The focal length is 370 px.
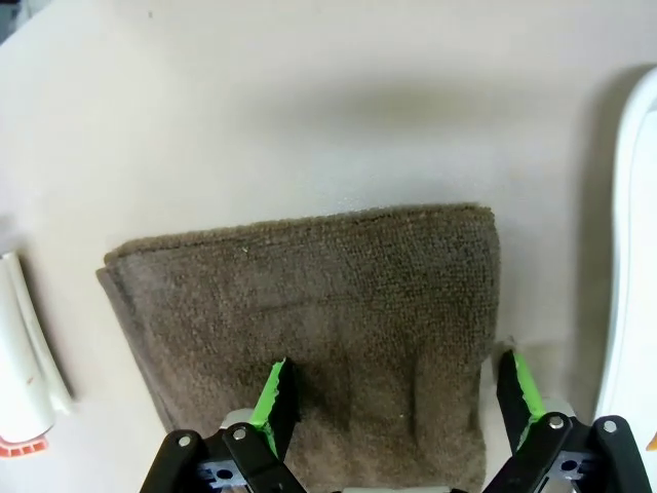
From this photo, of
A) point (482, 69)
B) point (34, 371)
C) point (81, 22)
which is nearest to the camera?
point (482, 69)

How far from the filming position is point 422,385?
13.7 centimetres

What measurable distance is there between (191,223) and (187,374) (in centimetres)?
6.9

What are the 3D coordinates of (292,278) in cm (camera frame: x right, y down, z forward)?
(-1.1, 0.8, 13.6)

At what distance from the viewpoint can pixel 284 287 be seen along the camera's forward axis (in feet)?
0.45

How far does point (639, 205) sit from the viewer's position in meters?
0.11

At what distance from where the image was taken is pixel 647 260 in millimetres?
113

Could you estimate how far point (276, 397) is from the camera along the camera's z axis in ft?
0.36

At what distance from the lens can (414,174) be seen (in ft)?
0.41

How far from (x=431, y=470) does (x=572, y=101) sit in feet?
0.53

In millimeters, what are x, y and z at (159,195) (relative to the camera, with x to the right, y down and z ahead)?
(-69, -26, 146)

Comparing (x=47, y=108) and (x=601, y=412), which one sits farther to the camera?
(x=47, y=108)

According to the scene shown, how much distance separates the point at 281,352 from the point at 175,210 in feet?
0.24

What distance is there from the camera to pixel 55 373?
18.4 cm

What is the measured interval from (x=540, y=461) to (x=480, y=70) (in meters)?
0.12

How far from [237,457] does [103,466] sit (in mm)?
219

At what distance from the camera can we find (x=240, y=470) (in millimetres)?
77

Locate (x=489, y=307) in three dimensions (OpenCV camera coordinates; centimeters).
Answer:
(6.0, 1.8, 12.6)

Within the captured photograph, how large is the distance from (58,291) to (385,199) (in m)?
0.18

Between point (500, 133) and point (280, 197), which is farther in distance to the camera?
point (280, 197)

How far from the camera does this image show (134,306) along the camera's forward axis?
0.15 meters

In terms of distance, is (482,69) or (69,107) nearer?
(482,69)

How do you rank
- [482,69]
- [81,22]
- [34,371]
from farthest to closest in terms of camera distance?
[34,371]
[81,22]
[482,69]
